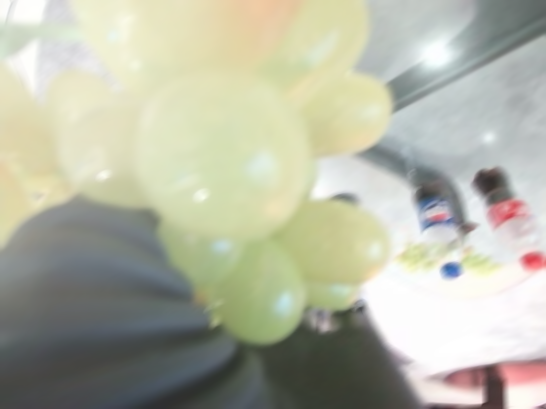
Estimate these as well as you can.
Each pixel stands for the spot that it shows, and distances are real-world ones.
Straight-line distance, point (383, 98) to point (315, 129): twenty-two millimetres.
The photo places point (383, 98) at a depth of seventy-five millimetres.
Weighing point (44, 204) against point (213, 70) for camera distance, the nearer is point (213, 70).
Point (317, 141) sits seventy-four millimetres from the camera.
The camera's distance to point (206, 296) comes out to sixty-eight millimetres.
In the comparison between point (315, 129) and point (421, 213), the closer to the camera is point (315, 129).
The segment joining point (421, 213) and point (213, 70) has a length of six hundred ten millimetres.
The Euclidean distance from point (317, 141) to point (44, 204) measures eighty-five millimetres.
